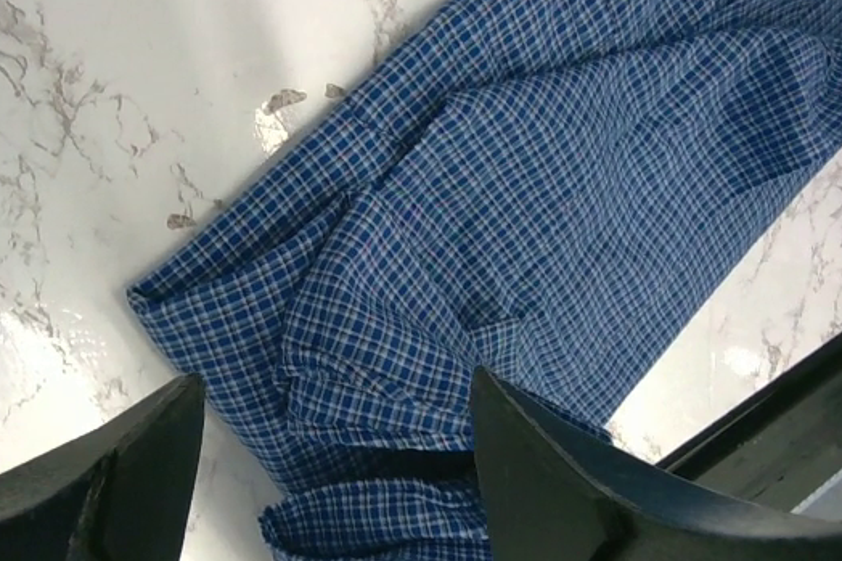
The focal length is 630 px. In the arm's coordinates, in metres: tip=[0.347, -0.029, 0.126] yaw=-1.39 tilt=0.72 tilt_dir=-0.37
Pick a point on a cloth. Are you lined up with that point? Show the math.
Cloth: at (537, 187)
Spot straight below the gripper: (227, 292)
Gap right in the image ≈ 0.148 m
Gap up in the image ≈ 0.032 m
Image right, in the arm's axes = (cos(yaw), sin(yaw)) = (cos(-1.39), sin(-1.39)) = (0.180, -0.984)
Image up, in the arm's axes = (-sin(yaw), cos(yaw)) = (0.984, 0.180)
Move = gap right × image right + gap up × image up = 0.148 × (0.180, -0.984) + 0.032 × (0.984, 0.180) = (0.058, -0.140) m
Goal = tip + move = (0.347, -0.029) + (0.058, -0.140) = (0.405, -0.169) m
Length of the move = √(0.058² + (-0.140)²) = 0.152 m
Lined up (within 0.02 m)? 0.152 ≥ 0.02, so no
